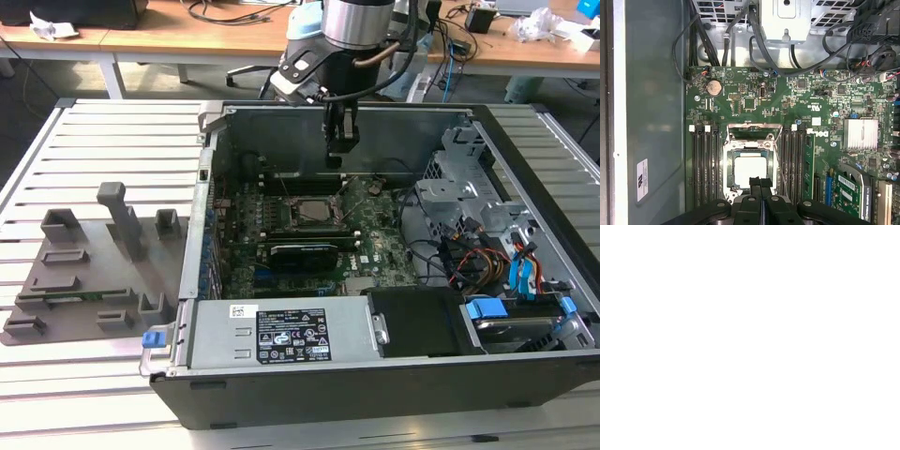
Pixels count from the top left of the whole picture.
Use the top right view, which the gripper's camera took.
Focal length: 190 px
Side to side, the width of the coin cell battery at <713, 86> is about 2.1 cm.
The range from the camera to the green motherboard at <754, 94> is 26.3 cm.
